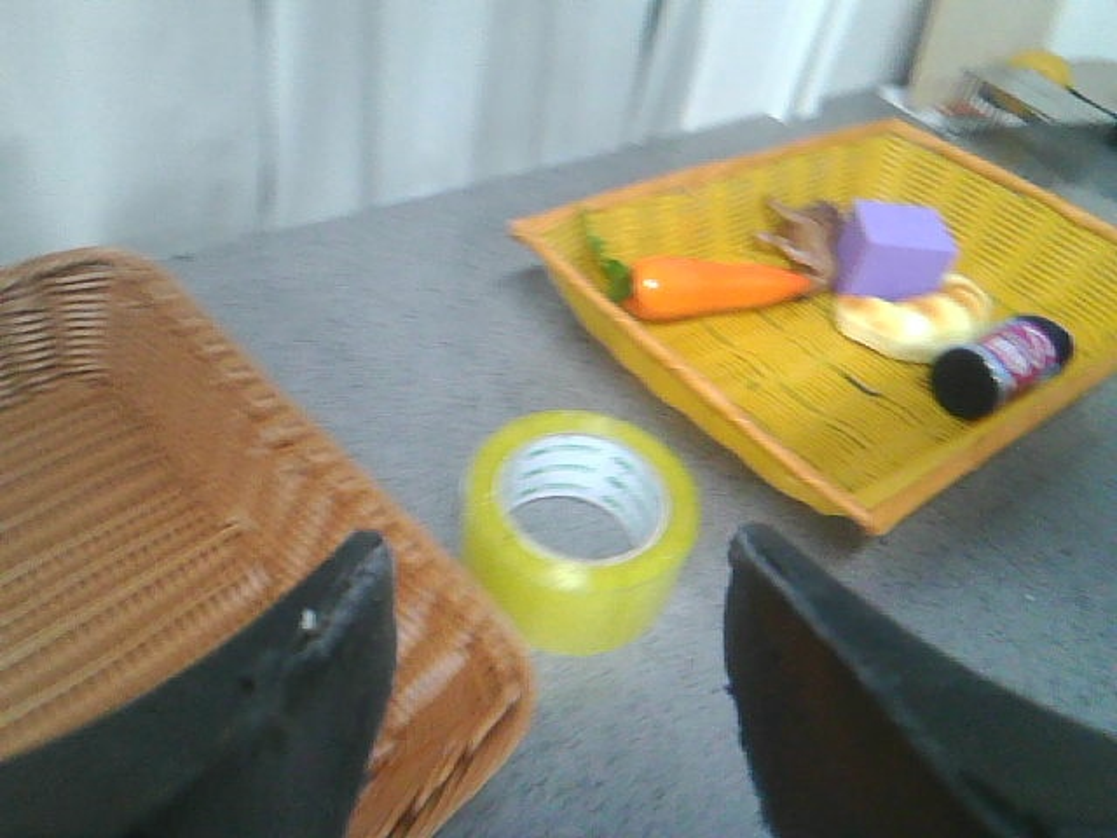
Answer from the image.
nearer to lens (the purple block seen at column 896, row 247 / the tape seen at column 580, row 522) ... tape
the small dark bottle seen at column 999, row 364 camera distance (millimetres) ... 522
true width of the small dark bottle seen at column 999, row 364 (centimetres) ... 4.1
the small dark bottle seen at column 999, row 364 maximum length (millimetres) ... 93
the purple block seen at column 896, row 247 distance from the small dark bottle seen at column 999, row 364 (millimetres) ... 105
